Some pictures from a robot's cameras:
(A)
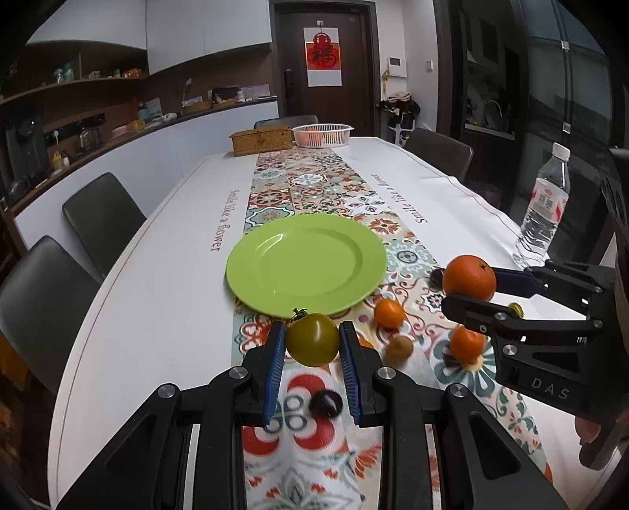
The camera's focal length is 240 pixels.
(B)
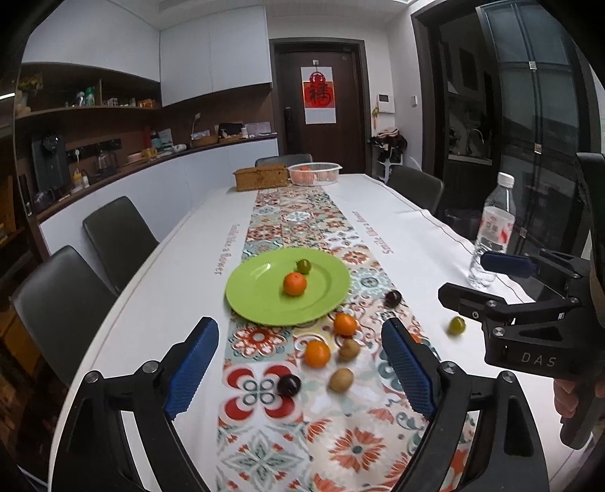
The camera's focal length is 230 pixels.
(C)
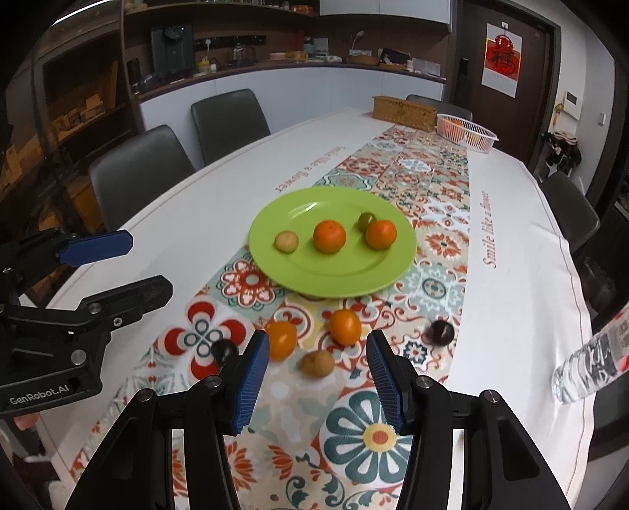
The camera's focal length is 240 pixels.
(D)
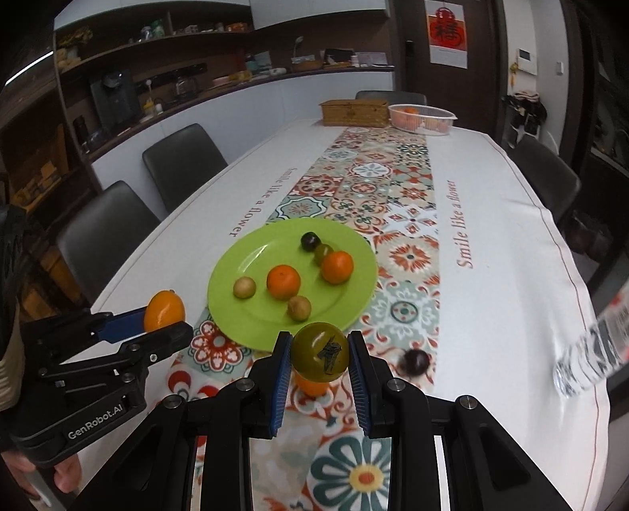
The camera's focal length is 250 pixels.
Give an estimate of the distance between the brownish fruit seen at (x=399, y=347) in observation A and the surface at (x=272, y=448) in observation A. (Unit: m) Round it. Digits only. 0.15
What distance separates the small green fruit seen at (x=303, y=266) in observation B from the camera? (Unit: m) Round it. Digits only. 0.44
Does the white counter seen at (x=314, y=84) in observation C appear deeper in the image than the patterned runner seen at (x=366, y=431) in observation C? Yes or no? yes
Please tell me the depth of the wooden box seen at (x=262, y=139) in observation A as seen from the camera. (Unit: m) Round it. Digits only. 0.90
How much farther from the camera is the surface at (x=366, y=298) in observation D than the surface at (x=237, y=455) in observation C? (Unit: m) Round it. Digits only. 0.10
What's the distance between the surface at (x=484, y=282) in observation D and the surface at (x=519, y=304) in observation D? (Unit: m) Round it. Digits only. 0.06
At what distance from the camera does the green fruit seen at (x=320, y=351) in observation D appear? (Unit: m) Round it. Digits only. 0.10
